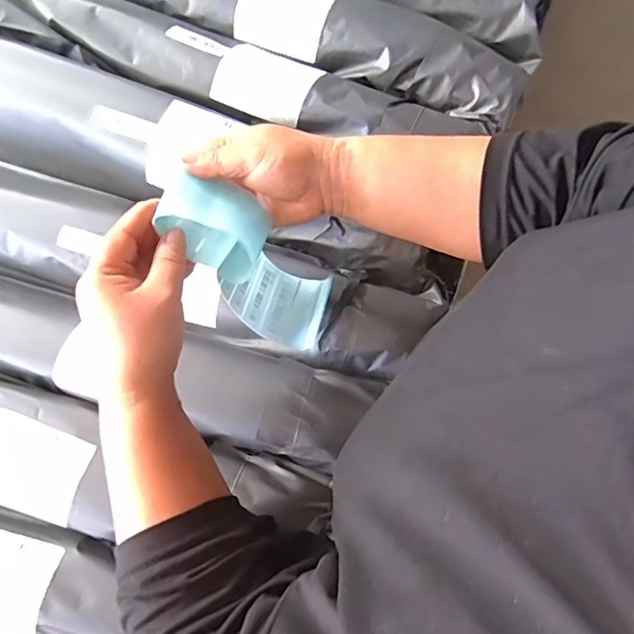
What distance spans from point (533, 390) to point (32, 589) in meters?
0.468

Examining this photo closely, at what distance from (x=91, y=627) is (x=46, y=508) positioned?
0.111m

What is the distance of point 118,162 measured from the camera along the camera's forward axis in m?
0.545

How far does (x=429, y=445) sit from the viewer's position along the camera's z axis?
0.910ft

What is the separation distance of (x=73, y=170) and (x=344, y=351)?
38.1cm

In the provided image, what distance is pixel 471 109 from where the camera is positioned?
55.4cm

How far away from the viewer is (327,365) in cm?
48.9

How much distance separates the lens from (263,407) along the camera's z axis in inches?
18.23

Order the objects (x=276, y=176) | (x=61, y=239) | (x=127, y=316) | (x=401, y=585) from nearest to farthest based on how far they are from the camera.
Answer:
(x=401, y=585)
(x=127, y=316)
(x=276, y=176)
(x=61, y=239)

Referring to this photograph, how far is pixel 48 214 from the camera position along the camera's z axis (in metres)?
0.513

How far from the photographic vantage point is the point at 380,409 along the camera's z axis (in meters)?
0.352

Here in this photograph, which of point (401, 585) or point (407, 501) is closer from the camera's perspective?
point (401, 585)

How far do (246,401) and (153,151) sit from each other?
28.2 cm

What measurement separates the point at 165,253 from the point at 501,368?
23.6 cm

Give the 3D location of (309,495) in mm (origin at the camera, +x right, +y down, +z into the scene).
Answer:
(-7, 163, 453)

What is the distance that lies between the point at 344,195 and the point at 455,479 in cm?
23.8

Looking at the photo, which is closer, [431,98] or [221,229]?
[221,229]

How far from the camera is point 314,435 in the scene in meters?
0.449

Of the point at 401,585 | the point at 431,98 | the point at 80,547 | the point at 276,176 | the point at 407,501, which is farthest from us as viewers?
the point at 431,98

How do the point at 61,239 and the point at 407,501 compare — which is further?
the point at 61,239

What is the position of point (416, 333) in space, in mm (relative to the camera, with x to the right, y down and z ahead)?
(95, 16, 475)

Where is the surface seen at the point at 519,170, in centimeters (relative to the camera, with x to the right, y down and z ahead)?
(14.7, -10.7, 36.0)

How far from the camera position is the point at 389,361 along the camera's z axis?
1.553 ft
